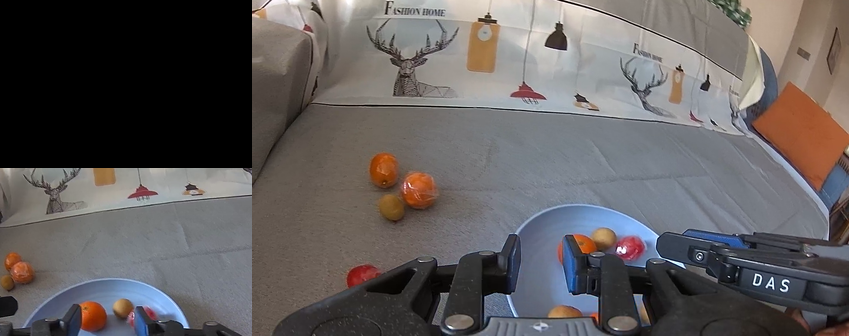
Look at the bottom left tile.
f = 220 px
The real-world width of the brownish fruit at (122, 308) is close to 0.025 m.
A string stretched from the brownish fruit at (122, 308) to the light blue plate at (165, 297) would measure 0.052 m.
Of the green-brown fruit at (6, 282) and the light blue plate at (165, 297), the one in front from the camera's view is the light blue plate.
